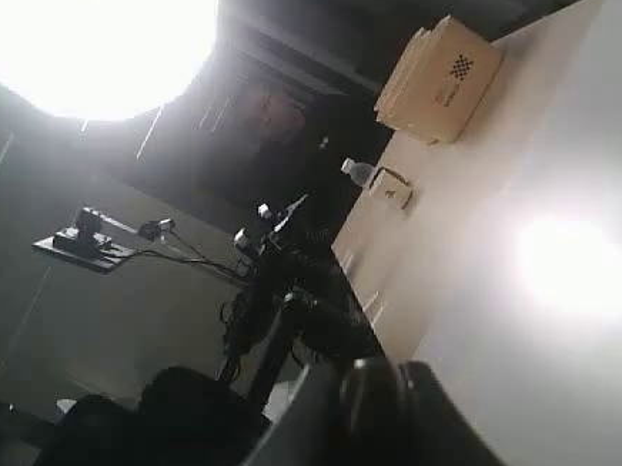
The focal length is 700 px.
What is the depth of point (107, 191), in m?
3.193
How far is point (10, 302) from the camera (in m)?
3.248
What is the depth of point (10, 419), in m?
3.974
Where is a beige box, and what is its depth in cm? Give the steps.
Pixel: (447, 66)
Edges: (410, 133), (467, 29)
Size in pixels = √((467 - 410)² + (133 - 29)²) = 119 px
True size ≈ 27.3 cm
Distance = focal length · true size / size in pixels = 700 · 27.3 / 119 = 160.6 cm
